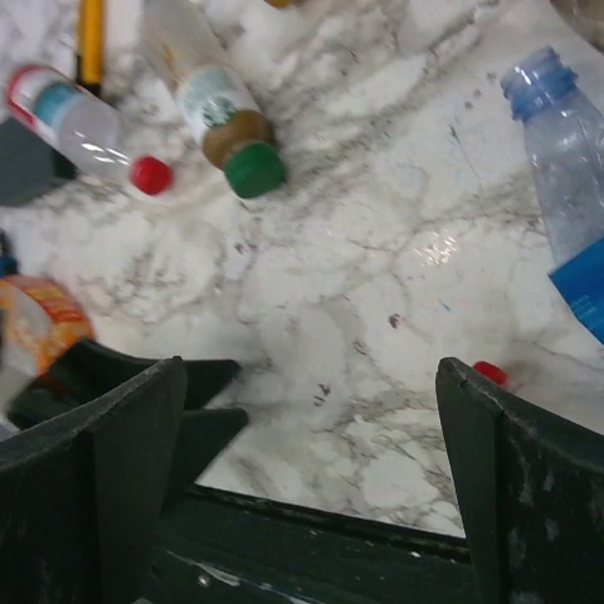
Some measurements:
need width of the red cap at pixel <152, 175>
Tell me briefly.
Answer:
Probably around 3.3 cm.
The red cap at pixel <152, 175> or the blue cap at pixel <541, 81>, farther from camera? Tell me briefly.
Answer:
The farther one is the red cap.
